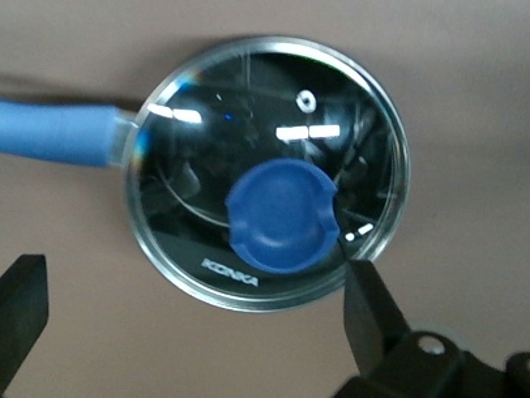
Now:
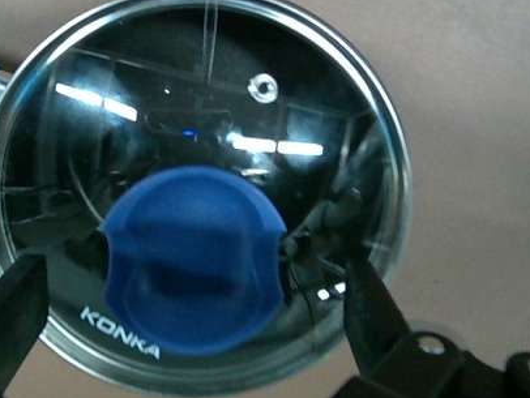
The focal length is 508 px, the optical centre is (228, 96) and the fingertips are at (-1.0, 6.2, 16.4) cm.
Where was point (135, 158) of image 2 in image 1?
[225, 158]
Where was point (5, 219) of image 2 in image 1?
[142, 211]
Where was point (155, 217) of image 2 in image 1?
[257, 193]
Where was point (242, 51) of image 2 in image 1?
[287, 76]
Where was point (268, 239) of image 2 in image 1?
[326, 197]
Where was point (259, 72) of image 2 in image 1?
[301, 89]
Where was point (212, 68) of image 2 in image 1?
[269, 93]
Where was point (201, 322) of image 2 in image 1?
[291, 253]
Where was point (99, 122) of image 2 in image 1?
[199, 137]
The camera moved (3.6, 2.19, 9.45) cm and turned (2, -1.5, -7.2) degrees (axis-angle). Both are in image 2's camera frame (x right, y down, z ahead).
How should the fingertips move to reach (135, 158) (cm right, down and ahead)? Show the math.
Same point in image 1: (225, 158)
Lens distortion: small
Without the rotation = (225, 158) rotated by (-2, 1.5, 7.2) degrees = (229, 176)
Shift in x = 229 - 135 = 94 px
Pixels from centre = 229 - 228 = 1 px
Depth = (focal length * move right - pixels from centre * move ahead) / shift = (508 * 3.6 - 1 * 9.45) / 94 = (1828.8 - 9.45) / 94 = 1819.35 / 94 = 19.4 cm
Right of the camera = (x - centre x) * depth / focal length = (135 - 228) * 19.4 / 508 = -3.6 cm
Down from the camera = (y - centre y) * depth / focal length = (158 - 96) * 19.4 / 508 = 2.4 cm
From the fingertips = (right, down, depth) - fingertips = (-3.6, 2.4, 19.4) - (-1.0, 6.2, 16.4) = (-2.6, -3.8, 3.0) cm
Would closing now pinch that exact spot? no
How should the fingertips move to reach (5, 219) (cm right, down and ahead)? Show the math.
Same point in image 1: (142, 211)
Lens distortion: small
Without the rotation = (142, 211) rotated by (-2, 1.5, 7.2) degrees = (140, 218)
Shift in x = 140 - 5 = 135 px
Pixels from centre = 140 - 228 = -88 px
Depth = (focal length * move right - pixels from centre * move ahead) / shift = (508 * 3.6 - (-88) * 9.45) / 135 = (1828.8 - (-831.6)) / 135 = 2660.4 / 135 = 19.7 cm
Right of the camera = (x - centre x) * depth / focal length = (5 - 228) * 19.7 / 508 = -8.6 cm
Down from the camera = (y - centre y) * depth / focal length = (219 - 96) * 19.7 / 508 = 4.8 cm
From the fingertips = (right, down, depth) - fingertips = (-8.6, 4.8, 19.7) - (-1.0, 6.2, 16.4) = (-7.6, -1.4, 3.3) cm
Would closing now pinch that exact spot? no
